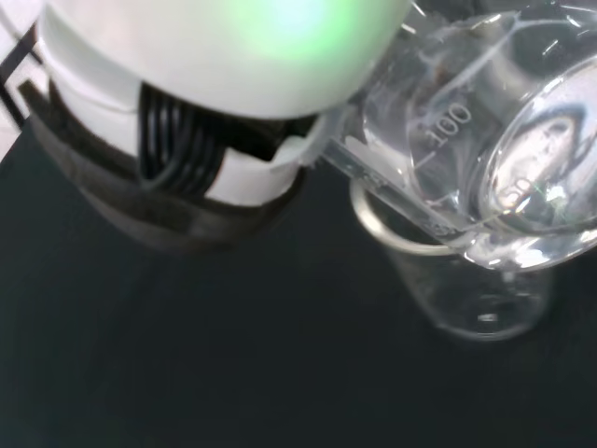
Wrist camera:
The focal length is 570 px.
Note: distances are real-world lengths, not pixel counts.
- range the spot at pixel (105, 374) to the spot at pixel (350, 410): 6.1 inches.
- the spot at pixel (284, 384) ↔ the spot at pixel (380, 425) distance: 2.2 inches.
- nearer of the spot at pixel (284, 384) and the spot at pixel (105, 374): The spot at pixel (284, 384).
